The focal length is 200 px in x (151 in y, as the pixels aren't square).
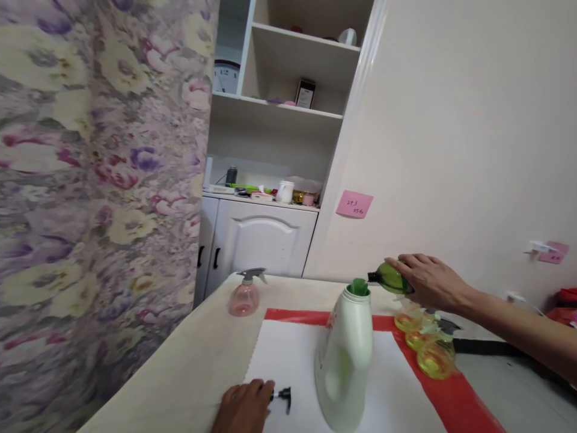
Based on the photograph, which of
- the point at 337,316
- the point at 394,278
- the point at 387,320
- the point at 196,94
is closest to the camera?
the point at 394,278

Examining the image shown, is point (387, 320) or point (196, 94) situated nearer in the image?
point (196, 94)

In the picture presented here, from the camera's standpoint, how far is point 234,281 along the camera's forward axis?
83.0cm

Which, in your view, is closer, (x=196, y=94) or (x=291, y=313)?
(x=196, y=94)

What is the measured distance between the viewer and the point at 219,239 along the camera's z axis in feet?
3.061

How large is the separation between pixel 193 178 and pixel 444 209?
995 mm

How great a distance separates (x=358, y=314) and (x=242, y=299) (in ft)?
1.325

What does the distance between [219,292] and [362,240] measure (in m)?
0.630

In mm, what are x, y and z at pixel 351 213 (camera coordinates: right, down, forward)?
(281, -19, 828)

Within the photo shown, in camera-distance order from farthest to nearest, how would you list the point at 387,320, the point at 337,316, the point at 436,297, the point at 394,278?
the point at 387,320
the point at 337,316
the point at 394,278
the point at 436,297

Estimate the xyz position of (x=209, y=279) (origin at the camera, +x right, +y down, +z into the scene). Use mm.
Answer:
(-351, 382, 993)

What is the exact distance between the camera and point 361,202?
32.33 inches

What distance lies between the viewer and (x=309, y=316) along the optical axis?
64.0cm

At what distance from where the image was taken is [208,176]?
89.3cm

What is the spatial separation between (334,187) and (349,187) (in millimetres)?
63

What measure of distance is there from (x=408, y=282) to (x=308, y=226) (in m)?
0.572

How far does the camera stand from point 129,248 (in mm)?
539

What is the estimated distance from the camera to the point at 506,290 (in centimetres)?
93.0

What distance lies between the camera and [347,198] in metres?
0.812

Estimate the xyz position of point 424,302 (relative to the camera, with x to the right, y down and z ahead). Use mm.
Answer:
(223, 187, 287)

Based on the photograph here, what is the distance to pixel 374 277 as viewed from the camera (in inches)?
14.75

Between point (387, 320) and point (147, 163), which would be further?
point (387, 320)

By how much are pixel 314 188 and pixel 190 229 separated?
68.8cm
